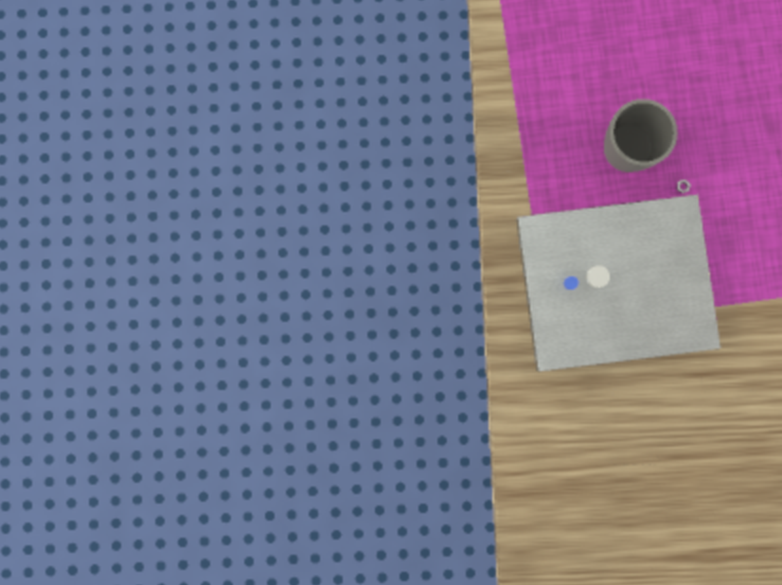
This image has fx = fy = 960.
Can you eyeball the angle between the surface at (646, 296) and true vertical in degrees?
Approximately 90°.
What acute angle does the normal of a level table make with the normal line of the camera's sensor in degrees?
Approximately 4°.
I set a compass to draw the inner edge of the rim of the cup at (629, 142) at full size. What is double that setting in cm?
Approximately 4.5 cm.
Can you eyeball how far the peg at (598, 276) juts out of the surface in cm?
Approximately 1.0 cm.
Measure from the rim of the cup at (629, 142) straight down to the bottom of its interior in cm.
Approximately 5.3 cm.
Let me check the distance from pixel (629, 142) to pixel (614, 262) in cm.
Approximately 10.1 cm.
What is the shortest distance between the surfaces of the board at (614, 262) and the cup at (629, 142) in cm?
Approximately 2.4 cm.
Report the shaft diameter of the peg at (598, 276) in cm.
Approximately 1.7 cm.
